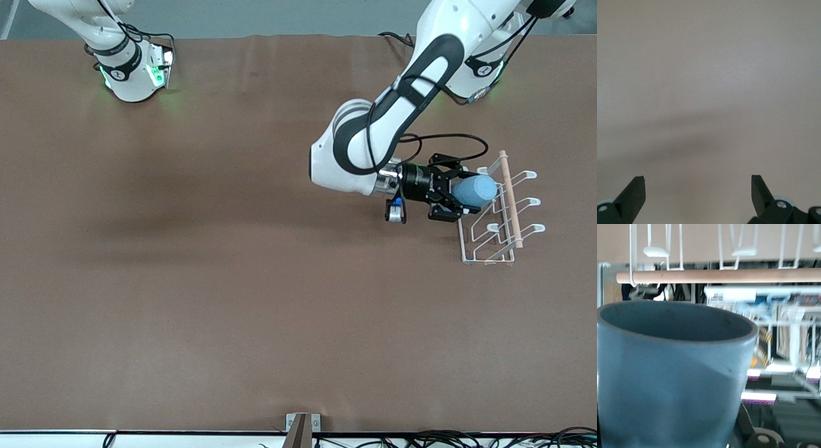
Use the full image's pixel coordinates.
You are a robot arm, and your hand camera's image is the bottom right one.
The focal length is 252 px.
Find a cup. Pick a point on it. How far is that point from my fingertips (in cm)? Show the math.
Where the fingertips would meet: pixel (669, 419), depth: about 16.4 cm
Cup: pixel (673, 387), depth: about 9.2 cm
Forward = object depth - fingertip depth = 9.2 - 16.4 = -7.2 cm
Right of the fingertips: about 0.6 cm
Down from the fingertips: about -3.9 cm
Straight-line distance = sqrt(forward^2 + right^2 + down^2) = sqrt((-7.2)^2 + 0.6^2 + (-3.9)^2) = 8.2 cm
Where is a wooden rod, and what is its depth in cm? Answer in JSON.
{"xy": [767, 274], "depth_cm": 25.3}
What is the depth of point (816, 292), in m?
2.07
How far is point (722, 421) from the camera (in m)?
0.10
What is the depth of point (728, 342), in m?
0.09
